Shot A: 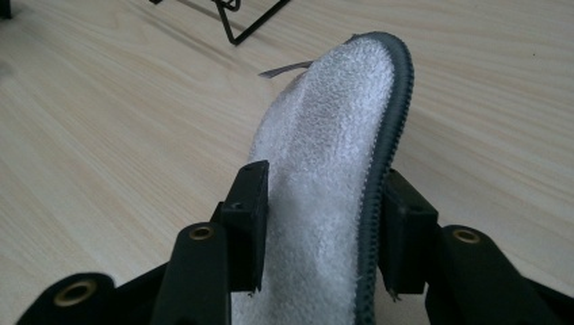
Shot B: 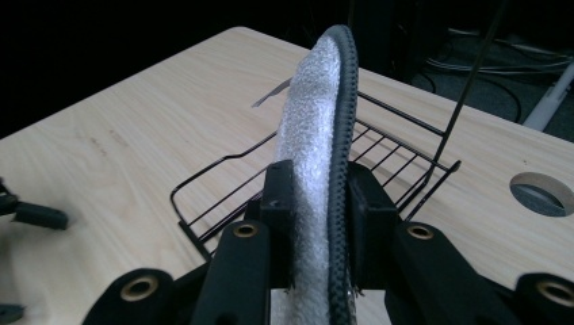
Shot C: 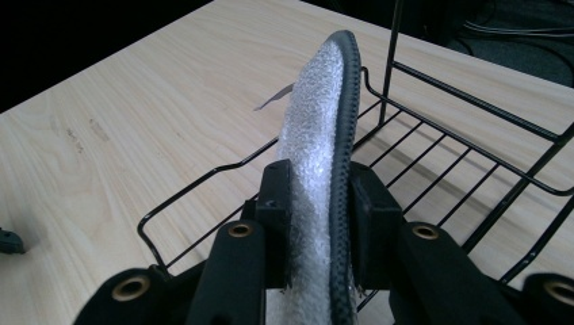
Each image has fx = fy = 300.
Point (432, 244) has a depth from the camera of 63 mm.
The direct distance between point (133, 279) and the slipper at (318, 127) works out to 67 mm.
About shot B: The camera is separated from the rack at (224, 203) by 294 mm.
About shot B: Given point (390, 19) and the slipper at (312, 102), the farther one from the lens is point (390, 19).
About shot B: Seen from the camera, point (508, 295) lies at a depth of 57 mm.
